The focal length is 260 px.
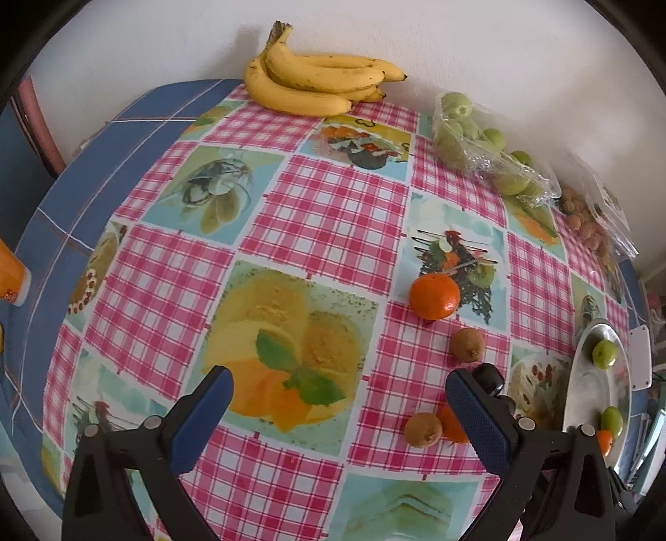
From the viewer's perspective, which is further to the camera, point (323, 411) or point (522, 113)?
point (522, 113)

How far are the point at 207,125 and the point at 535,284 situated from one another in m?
0.437

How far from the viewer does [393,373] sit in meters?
0.171

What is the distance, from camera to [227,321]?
16.9 centimetres

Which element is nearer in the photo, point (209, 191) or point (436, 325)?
point (436, 325)

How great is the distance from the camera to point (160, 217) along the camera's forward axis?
0.632ft

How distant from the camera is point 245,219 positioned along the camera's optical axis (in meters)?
0.201

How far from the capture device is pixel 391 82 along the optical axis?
11.04 inches

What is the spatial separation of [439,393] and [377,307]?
0.267ft

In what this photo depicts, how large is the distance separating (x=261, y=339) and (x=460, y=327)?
0.154m

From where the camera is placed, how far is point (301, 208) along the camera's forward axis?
0.695ft

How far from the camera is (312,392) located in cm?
16.0

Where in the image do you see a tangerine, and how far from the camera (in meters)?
(434,291), 0.164 meters

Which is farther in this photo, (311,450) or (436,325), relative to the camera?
(436,325)

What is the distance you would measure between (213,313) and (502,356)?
0.238 meters

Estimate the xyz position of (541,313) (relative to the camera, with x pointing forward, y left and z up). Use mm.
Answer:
(206, -215, -22)

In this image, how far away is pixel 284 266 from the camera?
7.47 inches

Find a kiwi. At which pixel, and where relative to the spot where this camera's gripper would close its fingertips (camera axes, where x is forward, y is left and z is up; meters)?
(468, 344), offset (0.032, -0.093, -0.002)

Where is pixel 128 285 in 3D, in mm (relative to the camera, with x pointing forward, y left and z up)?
(166, 179, 6)
